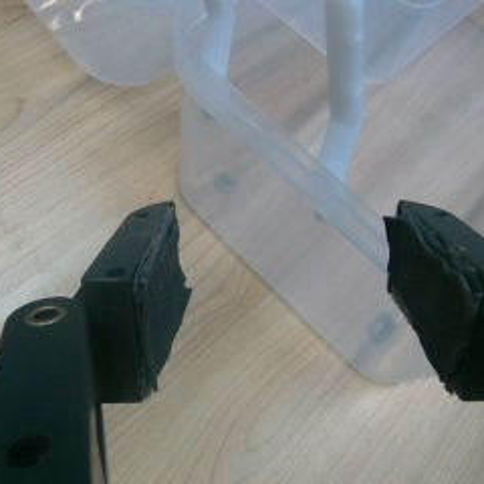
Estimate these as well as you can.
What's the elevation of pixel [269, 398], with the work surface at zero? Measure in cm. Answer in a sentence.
It's 0.0 cm up.

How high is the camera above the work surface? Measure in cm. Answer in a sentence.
The camera is at 21.6 cm.

